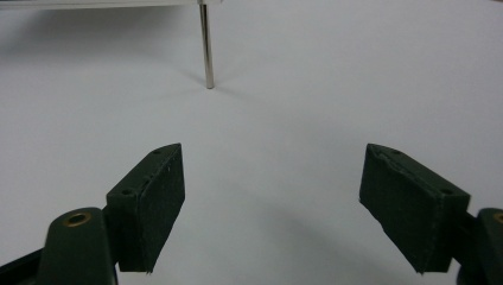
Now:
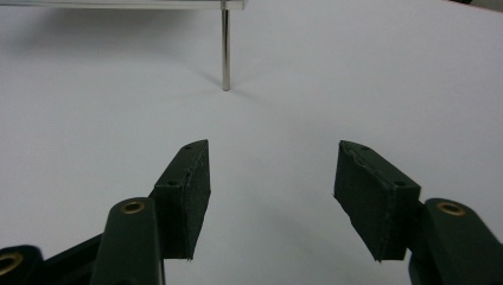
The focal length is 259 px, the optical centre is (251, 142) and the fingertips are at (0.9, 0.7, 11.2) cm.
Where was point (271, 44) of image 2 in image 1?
[254, 41]
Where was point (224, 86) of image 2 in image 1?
[208, 84]
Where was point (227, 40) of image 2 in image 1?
[208, 36]
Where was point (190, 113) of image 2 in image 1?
[172, 113]
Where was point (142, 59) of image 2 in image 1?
[124, 60]
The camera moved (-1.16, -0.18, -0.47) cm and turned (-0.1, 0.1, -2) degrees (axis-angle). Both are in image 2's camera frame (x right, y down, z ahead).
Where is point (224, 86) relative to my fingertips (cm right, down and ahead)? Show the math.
In image 1: (208, 84)
Lens distortion: small, but there's too little parallax to triangulate reliably
Estimated depth ~ 21.1 cm
Right of the camera = (x - centre x) * depth / focal length = (224 - 251) * 21.1 / 259 = -2.2 cm
Down from the camera = (y - centre y) * depth / focal length = (86 - 142) * 21.1 / 259 = -4.6 cm
Offset = (right, down, depth) - fingertips = (-2.2, -4.6, 21.1) - (0.9, 0.7, 11.2) = (-3.1, -5.3, 9.9) cm
Is that point where the fingertips would close? no
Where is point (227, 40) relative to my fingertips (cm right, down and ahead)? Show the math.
In image 1: (208, 36)
Lens distortion: small
Without the rotation = (208, 36) rotated by (0.1, -0.1, 2) degrees = (211, 34)
Disparity in x = 211 - 227 = -16 px
Pixels from centre = 211 - 251 = -40 px
Depth = (focal length * move right - pixels from centre * move ahead) / disparity = (259 * (-1.16) - (-40) * (-0.47)) / (-16) = (-300.44 - 18.8) / (-16) = -319.24 / (-16) = 20.0 cm
Right of the camera = (x - centre x) * depth / focal length = (227 - 251) * 20.0 / 259 = -1.9 cm
Down from the camera = (y - centre y) * depth / focal length = (40 - 142) * 20.0 / 259 = -7.9 cm
Offset = (right, down, depth) - fingertips = (-1.9, -7.9, 20.0) - (0.9, 0.7, 11.2) = (-2.8, -8.6, 8.8) cm
Is that point where the fingertips would close? no
